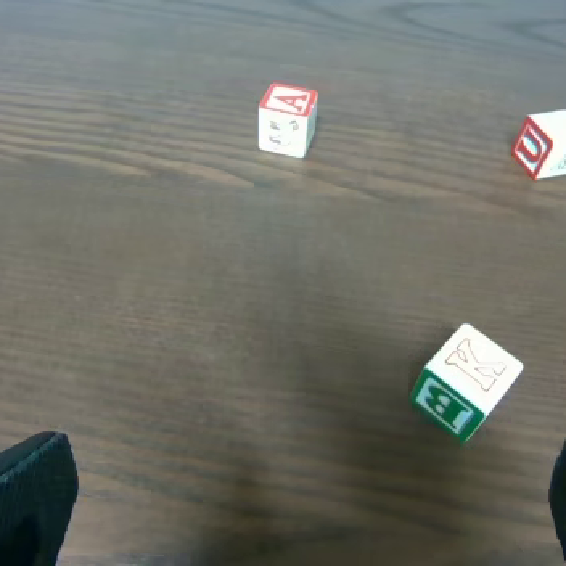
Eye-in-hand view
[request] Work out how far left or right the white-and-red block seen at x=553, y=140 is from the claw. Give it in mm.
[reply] I'd say 146 mm to the right.
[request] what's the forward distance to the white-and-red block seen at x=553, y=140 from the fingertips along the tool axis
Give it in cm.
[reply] That'd be 24.4 cm.
